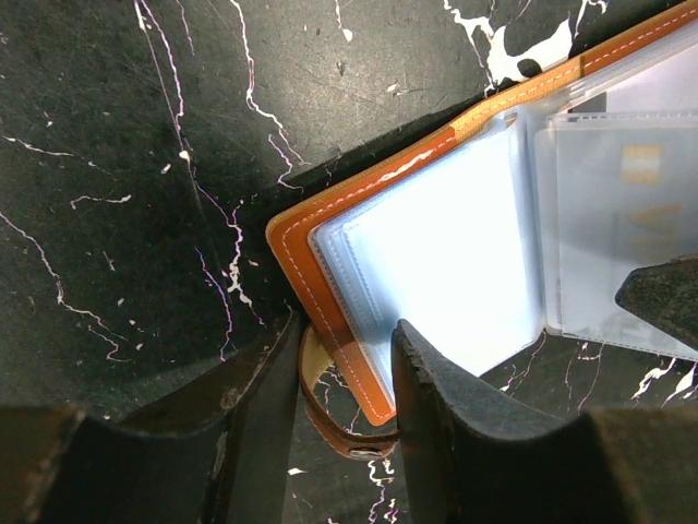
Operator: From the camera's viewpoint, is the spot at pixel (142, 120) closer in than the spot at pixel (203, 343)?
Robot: yes
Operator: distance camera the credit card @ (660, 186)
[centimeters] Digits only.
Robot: 12.4
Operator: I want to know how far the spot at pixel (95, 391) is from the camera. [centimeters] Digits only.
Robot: 13.8
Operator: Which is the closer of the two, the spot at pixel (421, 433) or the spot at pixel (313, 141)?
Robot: spot at pixel (421, 433)
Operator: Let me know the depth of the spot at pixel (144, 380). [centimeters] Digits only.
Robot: 14.3
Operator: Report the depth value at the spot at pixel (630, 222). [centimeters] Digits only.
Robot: 13.4
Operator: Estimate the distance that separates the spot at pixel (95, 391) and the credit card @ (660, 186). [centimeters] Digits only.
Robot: 16.9
